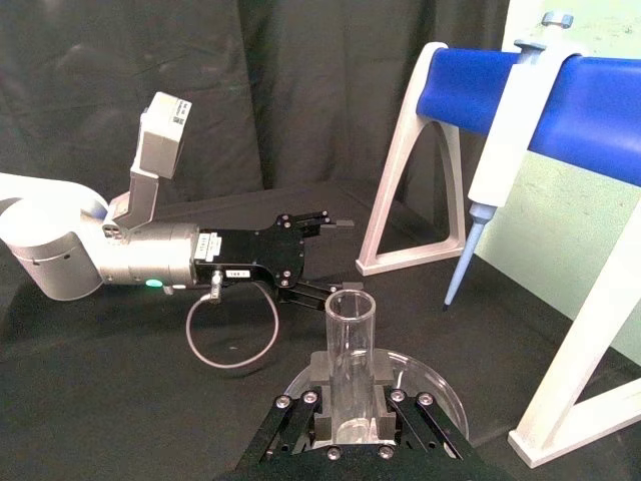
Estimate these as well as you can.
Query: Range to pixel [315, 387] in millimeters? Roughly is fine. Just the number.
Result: 143
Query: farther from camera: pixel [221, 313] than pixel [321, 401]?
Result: yep
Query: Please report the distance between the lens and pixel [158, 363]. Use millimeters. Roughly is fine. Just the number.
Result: 394
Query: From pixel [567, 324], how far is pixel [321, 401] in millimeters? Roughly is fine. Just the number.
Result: 410
